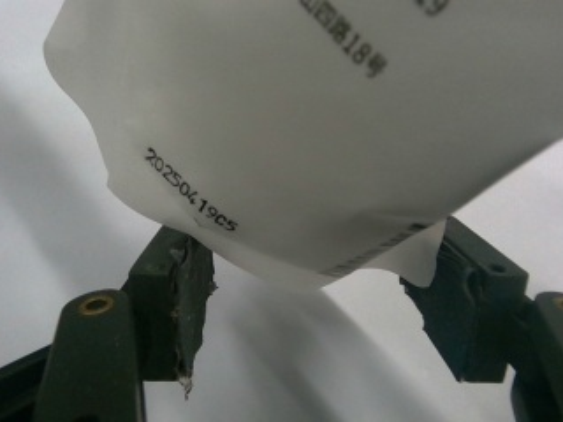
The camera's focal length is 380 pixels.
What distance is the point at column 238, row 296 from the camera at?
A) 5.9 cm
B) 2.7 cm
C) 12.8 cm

C)

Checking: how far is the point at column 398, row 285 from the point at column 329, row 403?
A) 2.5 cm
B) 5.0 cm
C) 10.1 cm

B)

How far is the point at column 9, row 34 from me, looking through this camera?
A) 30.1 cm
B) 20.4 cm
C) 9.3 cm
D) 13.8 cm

B)

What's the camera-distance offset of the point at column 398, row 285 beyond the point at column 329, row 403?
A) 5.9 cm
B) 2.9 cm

B)

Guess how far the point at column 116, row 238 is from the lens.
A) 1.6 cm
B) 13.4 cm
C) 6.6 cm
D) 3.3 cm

B)

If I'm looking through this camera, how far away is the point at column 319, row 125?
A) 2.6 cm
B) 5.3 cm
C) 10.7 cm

B)

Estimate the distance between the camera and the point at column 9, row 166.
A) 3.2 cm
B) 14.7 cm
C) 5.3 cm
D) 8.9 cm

B)

